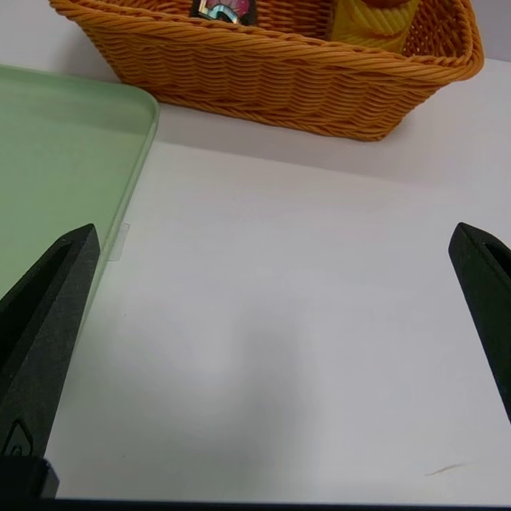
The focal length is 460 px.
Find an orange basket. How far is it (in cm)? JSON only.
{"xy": [262, 73], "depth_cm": 32.2}
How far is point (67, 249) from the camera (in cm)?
10.5
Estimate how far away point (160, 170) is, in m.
0.333
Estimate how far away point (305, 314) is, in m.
0.273
